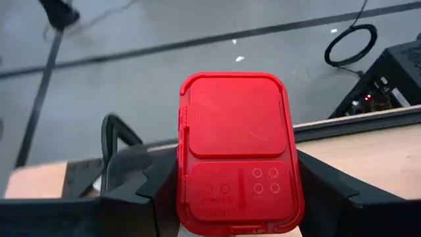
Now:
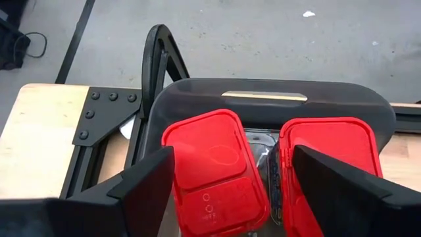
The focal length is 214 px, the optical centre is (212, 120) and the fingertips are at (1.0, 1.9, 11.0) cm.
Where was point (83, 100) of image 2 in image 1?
[64, 172]
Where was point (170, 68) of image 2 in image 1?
[122, 137]
